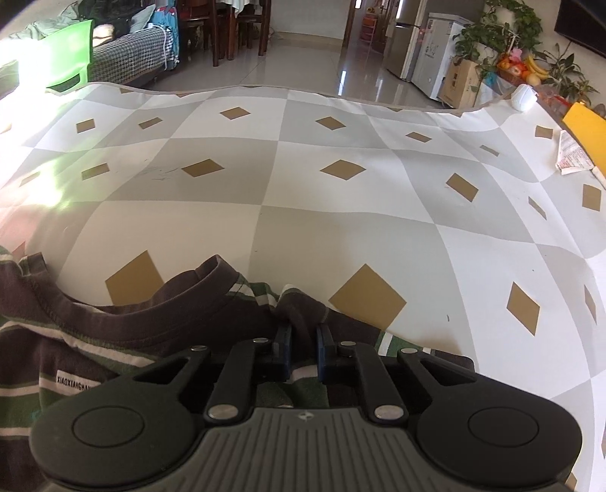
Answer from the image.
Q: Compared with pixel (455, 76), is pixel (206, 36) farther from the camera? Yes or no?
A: Yes
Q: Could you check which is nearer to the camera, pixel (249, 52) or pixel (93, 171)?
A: Pixel (93, 171)
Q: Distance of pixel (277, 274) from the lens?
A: 0.6 feet
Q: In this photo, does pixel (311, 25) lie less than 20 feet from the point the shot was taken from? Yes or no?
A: Yes
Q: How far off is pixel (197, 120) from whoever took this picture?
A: 1.4 feet
